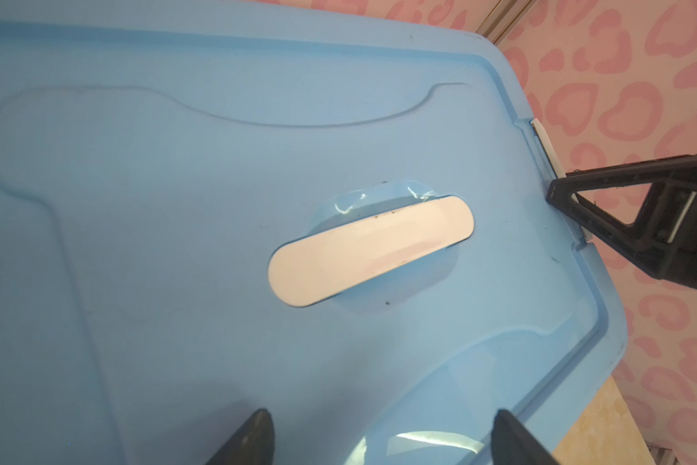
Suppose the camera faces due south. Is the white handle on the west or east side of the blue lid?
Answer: west
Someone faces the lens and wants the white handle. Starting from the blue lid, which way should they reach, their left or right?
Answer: left
